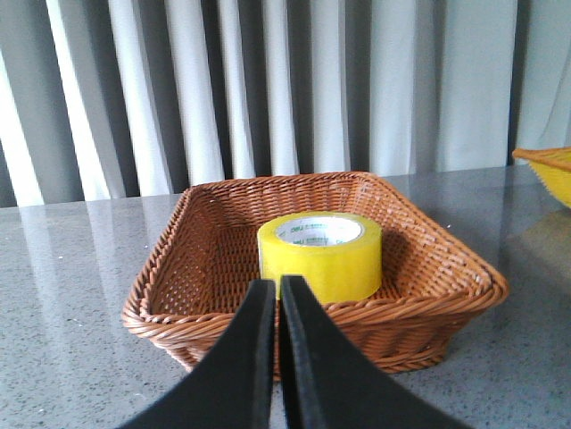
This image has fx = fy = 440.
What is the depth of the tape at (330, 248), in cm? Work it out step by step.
Real size ~ 10.3 cm
Edge pixels: (260, 258), (380, 256)
Size in the image = sqrt((380 - 260)**2 + (258 - 256)**2) = 120 px
Distance from the camera = focal length * real size / size in the image = 440 * 10.3 / 120 = 37.8 cm
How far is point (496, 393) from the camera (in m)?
0.271
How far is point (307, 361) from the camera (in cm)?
7.3
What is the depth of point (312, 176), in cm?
56.6
